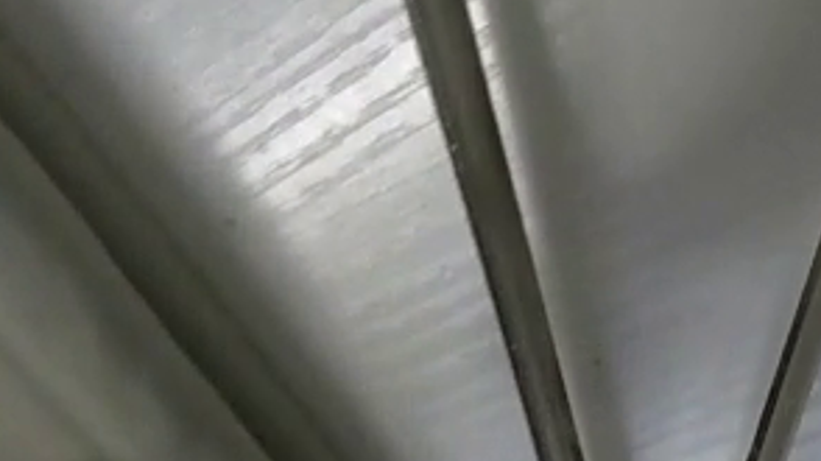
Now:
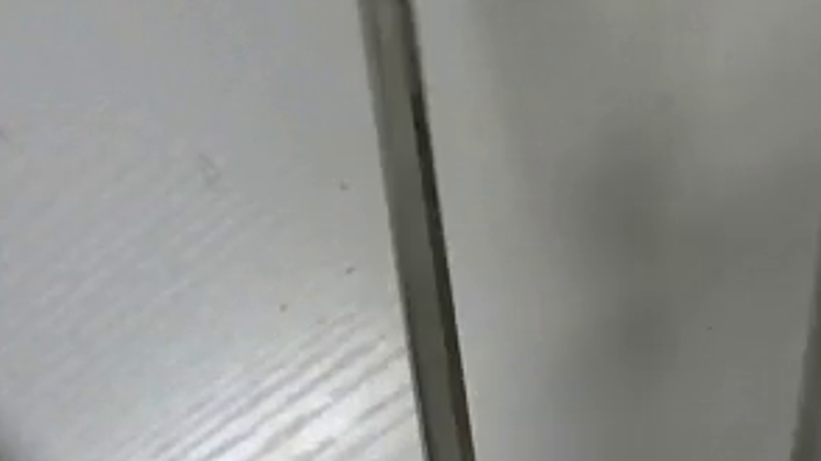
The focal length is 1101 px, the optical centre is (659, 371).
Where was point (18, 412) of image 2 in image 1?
out of view
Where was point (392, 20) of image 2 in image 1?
out of view
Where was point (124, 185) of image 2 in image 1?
out of view
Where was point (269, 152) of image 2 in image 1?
out of view
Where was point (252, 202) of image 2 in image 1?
out of view
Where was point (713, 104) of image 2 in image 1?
out of view
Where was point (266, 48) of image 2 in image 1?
out of view
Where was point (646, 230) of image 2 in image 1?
out of view
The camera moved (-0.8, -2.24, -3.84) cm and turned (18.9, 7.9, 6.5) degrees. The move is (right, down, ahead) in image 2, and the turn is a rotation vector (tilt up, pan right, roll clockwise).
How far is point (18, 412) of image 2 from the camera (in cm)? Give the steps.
Same point in image 1: out of view, so can't triangulate
Depth ≈ 20.2 cm
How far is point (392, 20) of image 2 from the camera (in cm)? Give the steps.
Same point in image 1: out of view, so can't triangulate
Depth ≈ 19.6 cm
